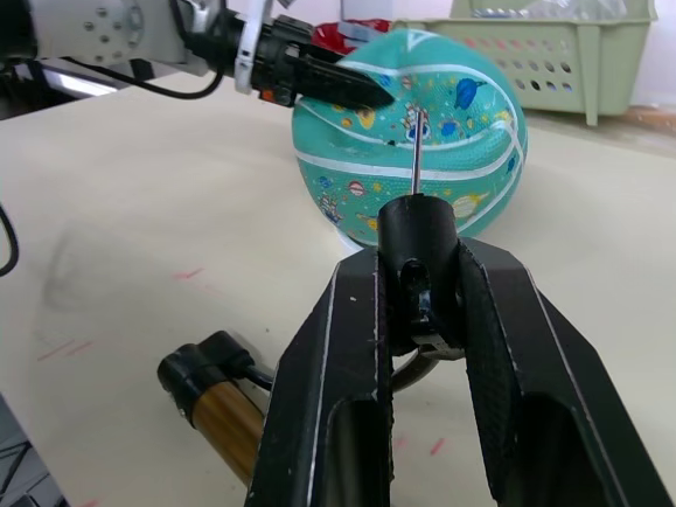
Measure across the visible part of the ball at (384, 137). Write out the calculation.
True size: about 15.5 cm
Edges: (295, 146), (524, 124)
Apparent size = sqrt((524 - 295)^2 + (146 - 124)^2) = 230 px
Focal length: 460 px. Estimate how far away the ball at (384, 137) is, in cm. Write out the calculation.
Depth = focal length * true size / apparent size = 460 * 15.5 / 230 = 31.0 cm
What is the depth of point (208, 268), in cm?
35.3
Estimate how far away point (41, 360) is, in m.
0.285
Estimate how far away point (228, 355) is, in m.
0.254
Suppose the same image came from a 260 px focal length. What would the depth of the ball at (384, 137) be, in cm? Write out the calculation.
Depth = focal length * true size / apparent size = 260 * 15.5 / 230 = 17.5 cm
